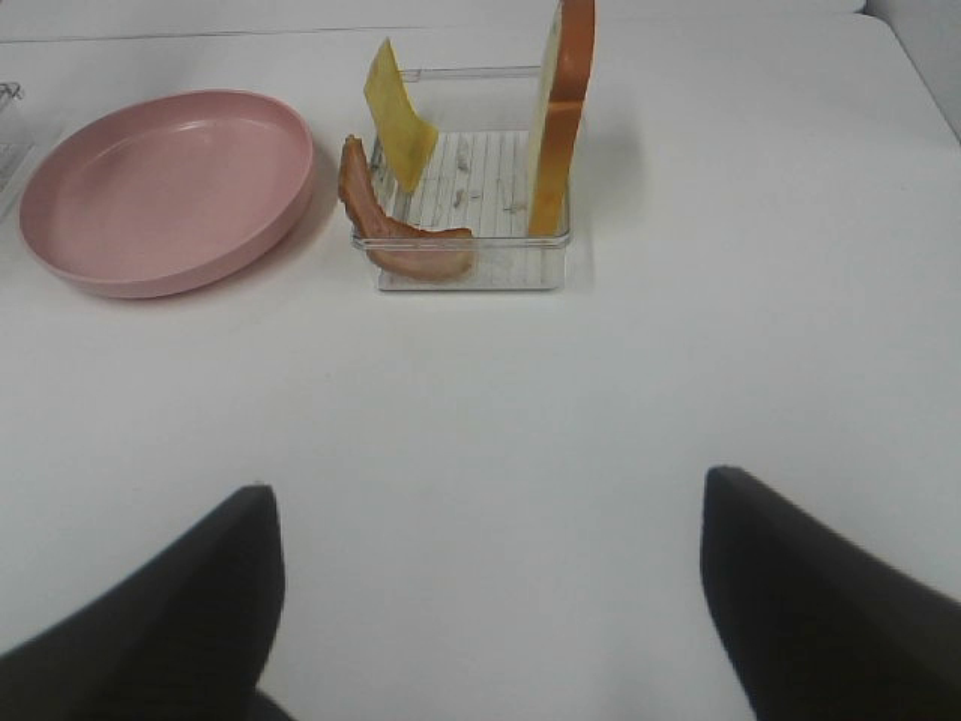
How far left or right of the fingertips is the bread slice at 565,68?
0.054 m to the right
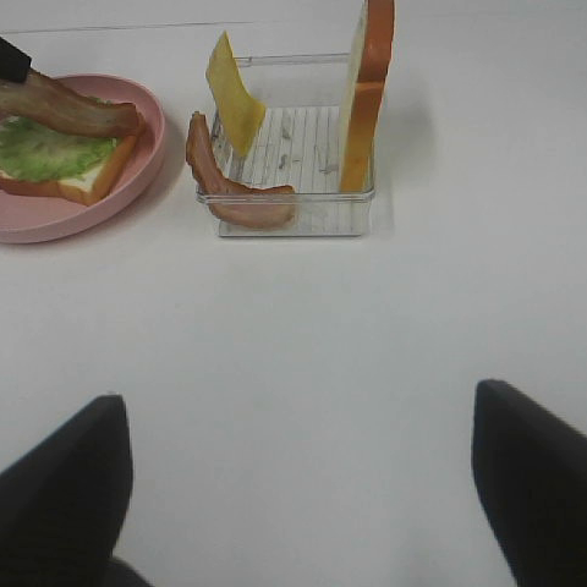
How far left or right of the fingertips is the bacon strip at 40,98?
0.185 m to the left
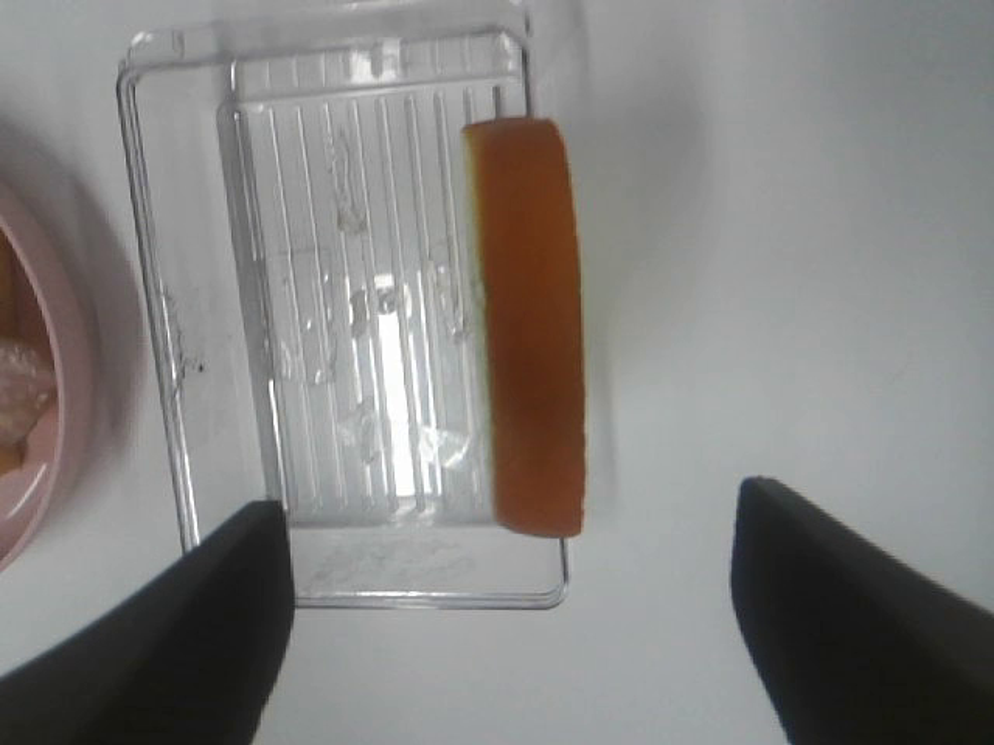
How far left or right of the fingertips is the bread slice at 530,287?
0.008 m to the right
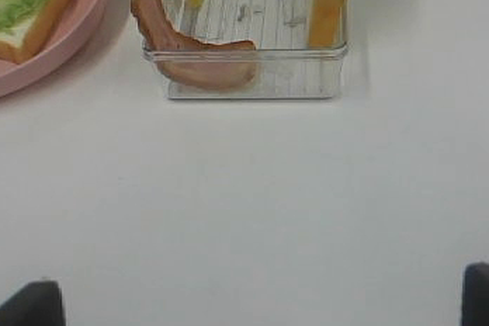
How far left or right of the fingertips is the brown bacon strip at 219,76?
0.014 m to the left
